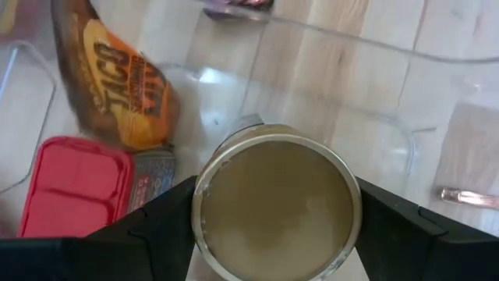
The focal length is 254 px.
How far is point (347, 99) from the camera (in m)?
0.206
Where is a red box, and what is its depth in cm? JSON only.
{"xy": [74, 183], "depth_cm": 11.8}
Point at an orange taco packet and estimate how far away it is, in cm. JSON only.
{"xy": [126, 86], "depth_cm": 13.3}
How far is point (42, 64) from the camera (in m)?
0.210
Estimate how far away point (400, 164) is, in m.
0.204
